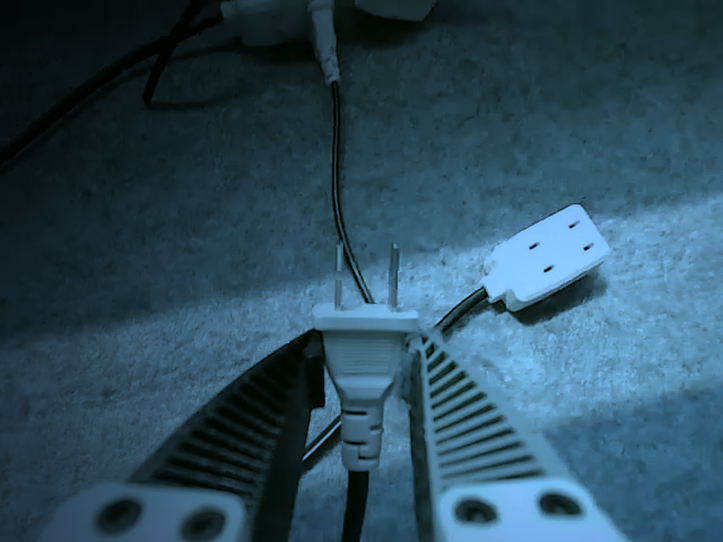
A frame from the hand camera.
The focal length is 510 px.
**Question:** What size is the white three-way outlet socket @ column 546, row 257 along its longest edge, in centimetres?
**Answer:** 5.8 centimeters

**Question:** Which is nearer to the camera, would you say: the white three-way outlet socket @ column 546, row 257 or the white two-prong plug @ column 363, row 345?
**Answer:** the white two-prong plug

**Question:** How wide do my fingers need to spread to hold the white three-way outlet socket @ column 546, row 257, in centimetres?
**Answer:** 3.1 centimeters

